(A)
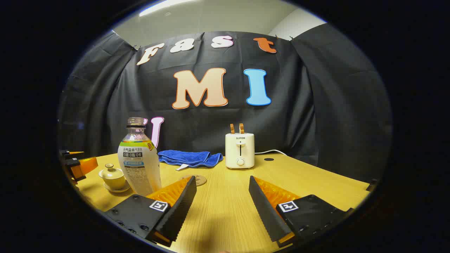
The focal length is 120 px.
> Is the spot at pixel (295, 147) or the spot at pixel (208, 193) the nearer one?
spot at pixel (208, 193)
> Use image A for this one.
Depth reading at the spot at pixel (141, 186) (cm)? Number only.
10.3
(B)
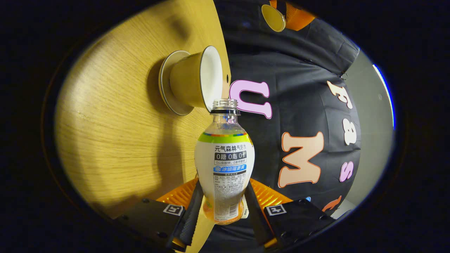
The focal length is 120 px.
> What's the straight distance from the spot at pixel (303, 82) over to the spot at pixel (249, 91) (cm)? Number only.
53.8
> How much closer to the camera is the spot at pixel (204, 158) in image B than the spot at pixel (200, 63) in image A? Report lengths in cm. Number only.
66.4
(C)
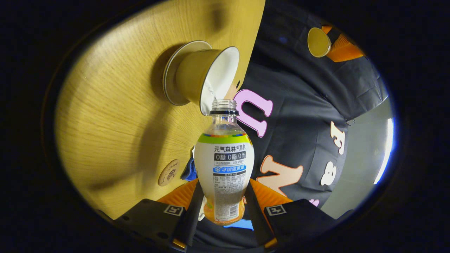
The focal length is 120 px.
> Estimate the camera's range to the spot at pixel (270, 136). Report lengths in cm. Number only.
74.6
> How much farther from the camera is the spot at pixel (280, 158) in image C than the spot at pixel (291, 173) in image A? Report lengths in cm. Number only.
29.9
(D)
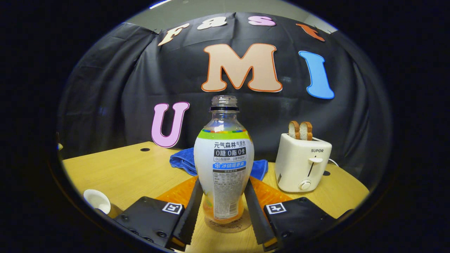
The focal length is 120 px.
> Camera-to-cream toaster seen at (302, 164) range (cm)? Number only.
22.2
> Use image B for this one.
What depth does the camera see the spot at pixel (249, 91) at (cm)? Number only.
78.3
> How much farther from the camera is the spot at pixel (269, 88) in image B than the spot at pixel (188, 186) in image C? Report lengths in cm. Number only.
68.7
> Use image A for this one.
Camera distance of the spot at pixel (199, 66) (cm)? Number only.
75.1
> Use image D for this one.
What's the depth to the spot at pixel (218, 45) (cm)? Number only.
49.6
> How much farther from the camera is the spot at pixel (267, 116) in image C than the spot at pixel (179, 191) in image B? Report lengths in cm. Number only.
70.4
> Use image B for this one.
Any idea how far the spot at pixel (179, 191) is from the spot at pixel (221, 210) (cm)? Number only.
6.0
